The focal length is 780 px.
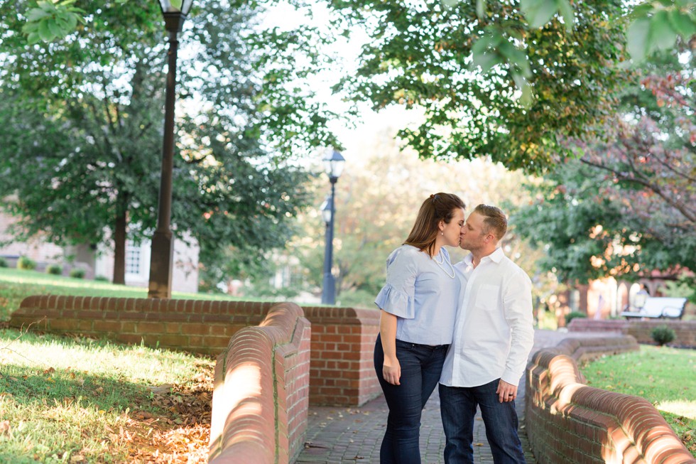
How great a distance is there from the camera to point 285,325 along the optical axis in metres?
6.88

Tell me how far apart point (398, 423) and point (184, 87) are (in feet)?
59.8

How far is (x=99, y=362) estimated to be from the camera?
6570 millimetres

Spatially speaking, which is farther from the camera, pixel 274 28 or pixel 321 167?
pixel 321 167

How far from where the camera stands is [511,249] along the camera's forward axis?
1510 inches

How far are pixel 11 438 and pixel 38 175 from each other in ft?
62.4

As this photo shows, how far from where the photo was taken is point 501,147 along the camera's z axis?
11.2 meters

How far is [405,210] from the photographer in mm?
39875

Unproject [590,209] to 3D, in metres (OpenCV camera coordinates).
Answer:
(7.33, -0.67, 23.55)

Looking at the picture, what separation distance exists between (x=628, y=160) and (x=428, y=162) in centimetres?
2231

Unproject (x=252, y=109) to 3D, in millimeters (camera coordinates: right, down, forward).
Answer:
(-2669, -3413, 21766)

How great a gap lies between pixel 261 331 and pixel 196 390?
988 mm

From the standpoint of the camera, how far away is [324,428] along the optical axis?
816 cm

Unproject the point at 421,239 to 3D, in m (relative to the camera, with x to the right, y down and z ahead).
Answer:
(0.44, 0.04, 4.69)

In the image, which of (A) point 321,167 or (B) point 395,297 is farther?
(A) point 321,167

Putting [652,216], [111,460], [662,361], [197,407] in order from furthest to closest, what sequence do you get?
[652,216] > [662,361] > [197,407] > [111,460]

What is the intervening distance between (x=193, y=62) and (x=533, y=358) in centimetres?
1545

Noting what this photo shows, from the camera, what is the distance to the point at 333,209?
1980 centimetres

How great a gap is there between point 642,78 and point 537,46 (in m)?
6.99

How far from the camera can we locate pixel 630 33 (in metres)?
2.28

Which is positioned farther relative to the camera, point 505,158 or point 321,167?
point 321,167

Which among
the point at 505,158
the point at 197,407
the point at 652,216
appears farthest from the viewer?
the point at 652,216

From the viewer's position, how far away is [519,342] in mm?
4605
